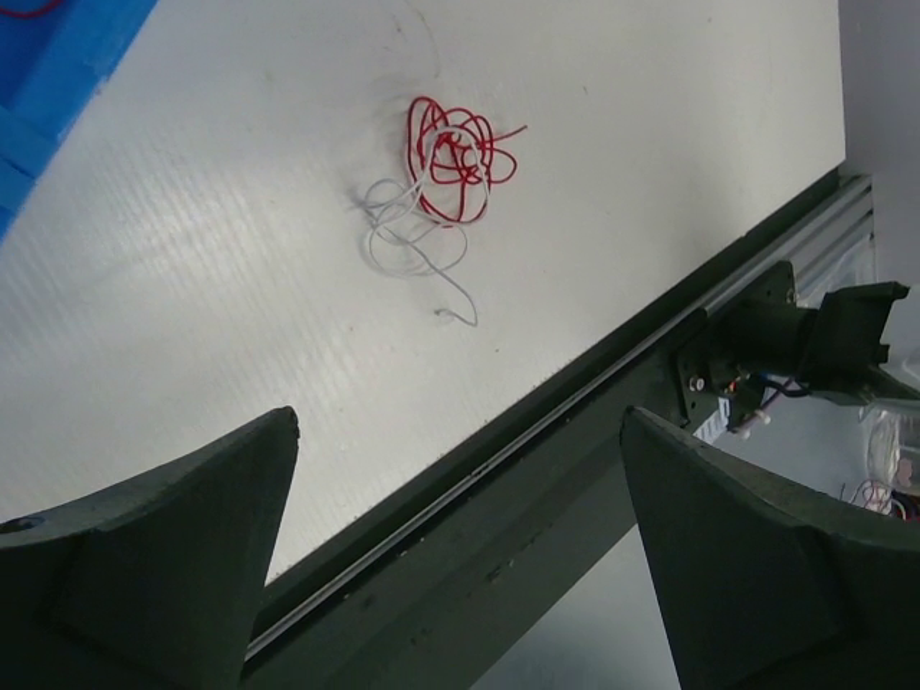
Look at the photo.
If the gripper were to line up with the blue divided bin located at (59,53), would it shift left or right?
Left

Would moving the gripper 5 cm in its pointing direction leave it still before the blue divided bin? True or false?
True

